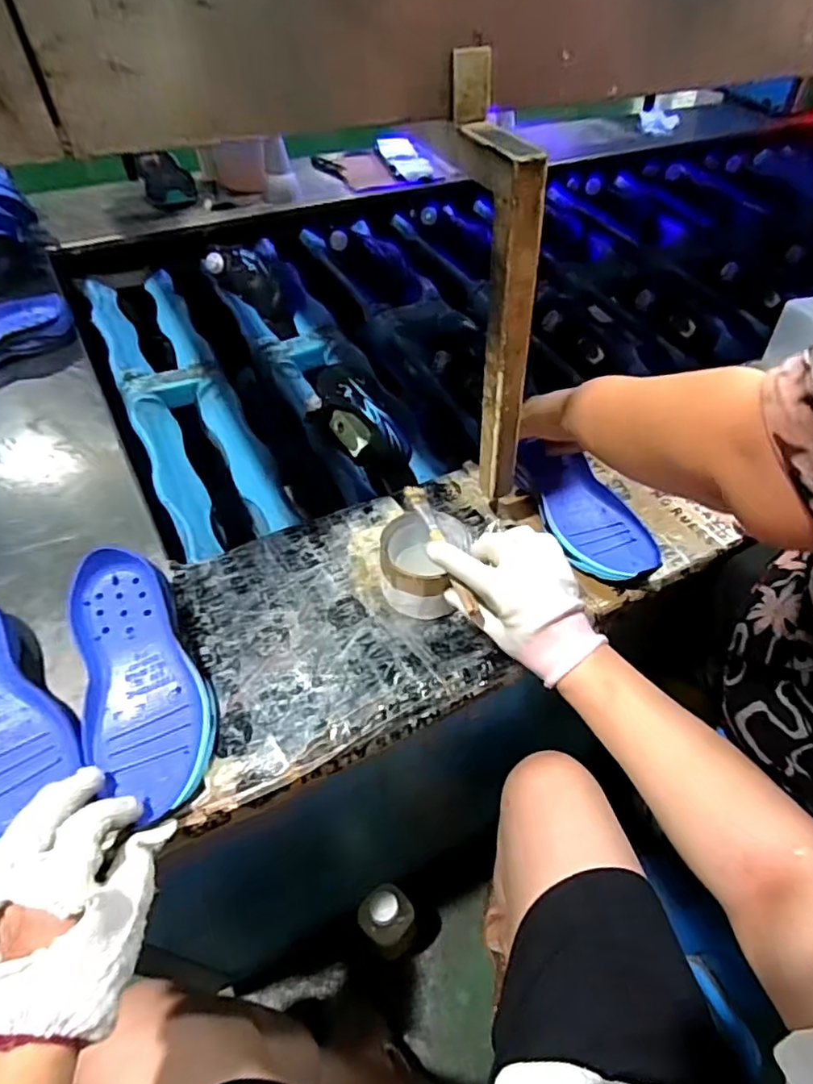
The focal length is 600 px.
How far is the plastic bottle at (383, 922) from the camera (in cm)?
85.9
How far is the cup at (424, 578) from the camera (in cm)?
53.3
